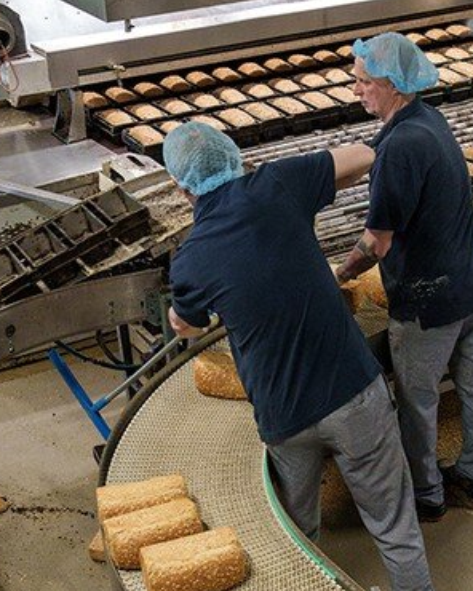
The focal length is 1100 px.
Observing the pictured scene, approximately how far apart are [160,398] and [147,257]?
0.58 m

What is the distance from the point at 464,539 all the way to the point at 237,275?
1620 mm

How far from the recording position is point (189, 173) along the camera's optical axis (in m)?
2.79

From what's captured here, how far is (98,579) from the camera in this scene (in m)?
3.72

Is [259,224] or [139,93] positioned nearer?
[259,224]

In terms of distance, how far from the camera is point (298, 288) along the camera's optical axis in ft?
9.03

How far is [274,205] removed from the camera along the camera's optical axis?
276cm

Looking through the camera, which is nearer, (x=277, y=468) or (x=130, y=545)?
(x=130, y=545)

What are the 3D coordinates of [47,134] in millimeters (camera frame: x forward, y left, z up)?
(4665, 769, 641)

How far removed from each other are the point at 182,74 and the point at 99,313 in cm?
176

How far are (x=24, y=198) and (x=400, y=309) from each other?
1.51m

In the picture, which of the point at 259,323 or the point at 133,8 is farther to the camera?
the point at 133,8

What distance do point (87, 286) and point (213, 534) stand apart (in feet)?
4.13

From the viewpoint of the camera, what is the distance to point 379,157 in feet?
10.5

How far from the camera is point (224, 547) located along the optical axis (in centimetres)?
234

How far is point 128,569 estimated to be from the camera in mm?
2430

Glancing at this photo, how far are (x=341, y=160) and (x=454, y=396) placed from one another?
1.91 metres

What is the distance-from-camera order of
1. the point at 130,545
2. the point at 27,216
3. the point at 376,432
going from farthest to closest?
the point at 27,216 → the point at 376,432 → the point at 130,545

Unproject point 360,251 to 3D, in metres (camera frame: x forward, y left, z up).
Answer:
(3.36, -0.37, 0.13)

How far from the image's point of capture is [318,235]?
3.89 m

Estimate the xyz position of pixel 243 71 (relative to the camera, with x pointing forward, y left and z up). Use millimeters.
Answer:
(4970, -34, 957)

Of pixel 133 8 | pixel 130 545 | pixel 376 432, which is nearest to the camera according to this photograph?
pixel 130 545

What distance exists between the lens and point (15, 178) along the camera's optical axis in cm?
418
